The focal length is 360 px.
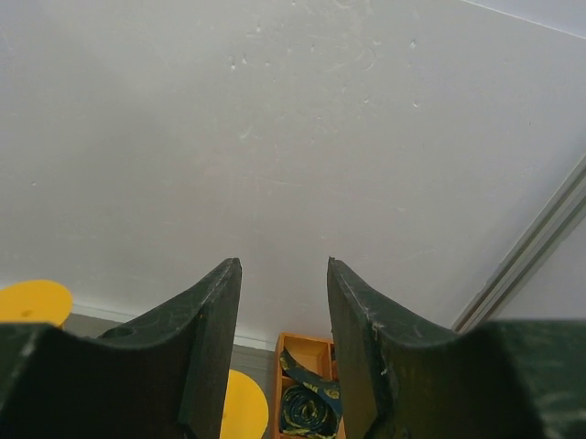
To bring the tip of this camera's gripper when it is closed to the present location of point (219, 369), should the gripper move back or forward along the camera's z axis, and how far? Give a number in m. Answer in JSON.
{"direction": "back", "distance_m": 0.046}

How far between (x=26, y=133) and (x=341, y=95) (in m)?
0.405

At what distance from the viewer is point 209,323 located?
8.9 cm

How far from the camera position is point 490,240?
0.518 meters

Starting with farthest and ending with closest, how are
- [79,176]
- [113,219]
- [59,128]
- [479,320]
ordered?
[479,320] > [113,219] > [79,176] > [59,128]

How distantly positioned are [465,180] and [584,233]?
15.8 centimetres

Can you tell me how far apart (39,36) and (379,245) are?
1.633ft

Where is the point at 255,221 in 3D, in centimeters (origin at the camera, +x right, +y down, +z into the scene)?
(-4.7, -0.3, 52.3)

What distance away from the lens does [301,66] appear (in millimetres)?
399

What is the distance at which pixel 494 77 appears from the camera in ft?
1.290

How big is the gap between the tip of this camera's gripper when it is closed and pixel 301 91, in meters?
0.316

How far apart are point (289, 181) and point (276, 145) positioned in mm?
53

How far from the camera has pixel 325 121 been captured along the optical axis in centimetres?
43.2

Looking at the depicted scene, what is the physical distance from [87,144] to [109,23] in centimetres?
15.7

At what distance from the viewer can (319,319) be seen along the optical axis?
24.95 inches

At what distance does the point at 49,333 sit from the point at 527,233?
1.933 ft

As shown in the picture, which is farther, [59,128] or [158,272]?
[158,272]

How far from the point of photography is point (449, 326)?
0.627 m

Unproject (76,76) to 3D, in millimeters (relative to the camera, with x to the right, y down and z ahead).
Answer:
(-249, -173, 419)

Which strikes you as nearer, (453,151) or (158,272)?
(453,151)

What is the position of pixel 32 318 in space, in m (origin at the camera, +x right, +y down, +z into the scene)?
(-0.232, 0.087, 0.323)

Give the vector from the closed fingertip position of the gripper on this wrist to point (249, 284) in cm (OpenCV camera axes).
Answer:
(-6.2, 8.4, 44.6)

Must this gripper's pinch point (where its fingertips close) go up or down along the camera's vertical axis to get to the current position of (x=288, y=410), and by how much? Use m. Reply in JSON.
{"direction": "down", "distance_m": 0.256}

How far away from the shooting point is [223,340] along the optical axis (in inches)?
4.37

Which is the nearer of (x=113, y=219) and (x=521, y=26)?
(x=521, y=26)

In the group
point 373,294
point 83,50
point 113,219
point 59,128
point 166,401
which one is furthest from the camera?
point 113,219

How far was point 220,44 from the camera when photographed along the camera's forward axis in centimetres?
39.1
